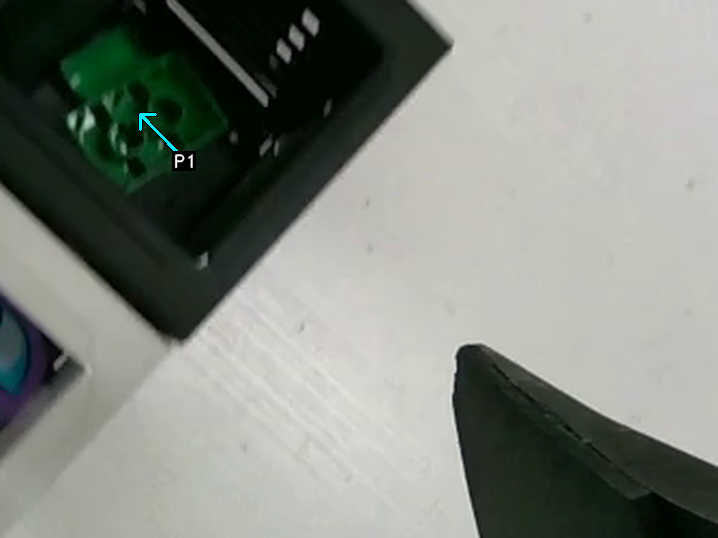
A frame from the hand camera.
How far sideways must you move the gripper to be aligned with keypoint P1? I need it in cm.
Just about 3.2 cm left.
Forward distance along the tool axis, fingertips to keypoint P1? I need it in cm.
Looks like 14.5 cm.
